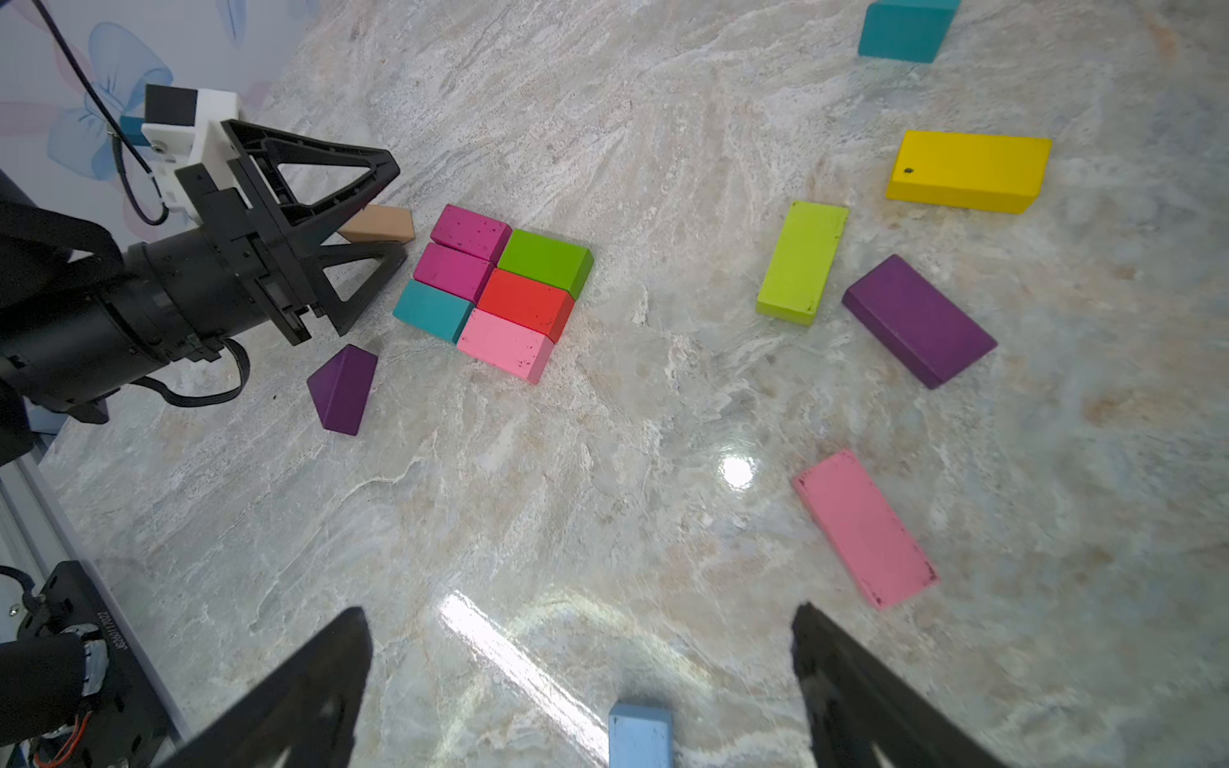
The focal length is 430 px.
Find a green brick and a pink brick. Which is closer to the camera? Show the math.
Green brick: at (808, 241), depth ≈ 23.3 cm
Pink brick: at (881, 553), depth ≈ 18.9 cm
Comparison: 18.9 < 23.3
Answer: pink brick
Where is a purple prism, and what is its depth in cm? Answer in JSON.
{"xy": [923, 329], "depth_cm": 20.6}
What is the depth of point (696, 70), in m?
0.304
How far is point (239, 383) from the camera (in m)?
0.368
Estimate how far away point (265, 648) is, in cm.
29.3
